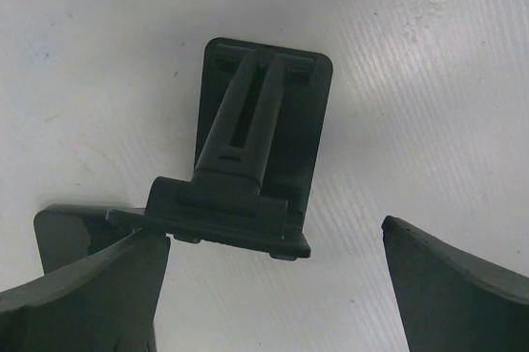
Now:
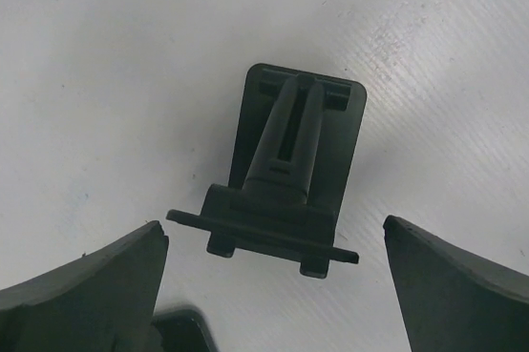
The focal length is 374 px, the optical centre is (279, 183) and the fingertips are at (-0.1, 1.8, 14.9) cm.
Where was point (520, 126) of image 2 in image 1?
[518, 135]
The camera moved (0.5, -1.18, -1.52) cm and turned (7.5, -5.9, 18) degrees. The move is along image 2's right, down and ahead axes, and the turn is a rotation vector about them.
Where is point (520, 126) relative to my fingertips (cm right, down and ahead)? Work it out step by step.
In image 1: (518, 135)
Lens distortion: small
Corrected for the turn = (518, 135) rotated by (-7.5, 5.9, -18) degrees = (549, 101)
Shift in x = 549 - 520 = 29 px
Pixels from centre = 549 - 279 = 270 px
Depth = (focal length · move right - pixels from centre · move ahead) / shift = (374 · 0.5 - 270 · (-1.52)) / 29 = (187 - (-410.4)) / 29 = 597.4 / 29 = 20.6 cm
Right of the camera ≈ 13.5 cm
Down from the camera ≈ -3.2 cm
Offset = (right, down, depth) - fingertips = (13.5, -3.2, 20.6) - (-0.1, 1.8, 14.9) = (13.6, -5.0, 5.7) cm
Is that point where the fingertips would close? no
